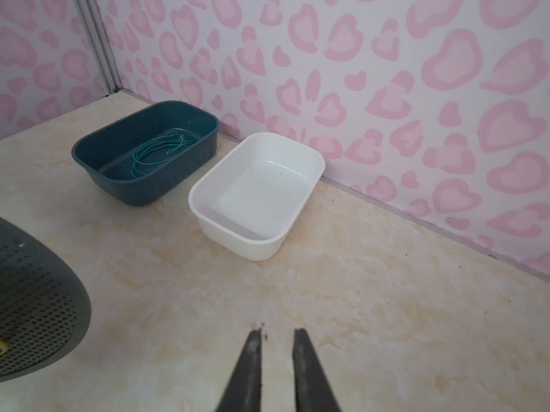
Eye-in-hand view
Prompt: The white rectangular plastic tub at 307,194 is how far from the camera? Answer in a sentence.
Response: The camera sees the white rectangular plastic tub at 307,194 at a depth of 39.8cm.

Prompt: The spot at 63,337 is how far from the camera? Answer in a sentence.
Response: The camera sees the spot at 63,337 at a depth of 16.1cm.

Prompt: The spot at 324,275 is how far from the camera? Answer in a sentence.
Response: The camera sees the spot at 324,275 at a depth of 38.2cm.

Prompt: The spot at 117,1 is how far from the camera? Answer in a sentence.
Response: The camera sees the spot at 117,1 at a depth of 56.5cm.

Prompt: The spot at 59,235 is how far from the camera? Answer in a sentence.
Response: The camera sees the spot at 59,235 at a depth of 38.4cm.

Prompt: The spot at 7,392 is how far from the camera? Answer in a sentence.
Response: The camera sees the spot at 7,392 at a depth of 26.1cm.

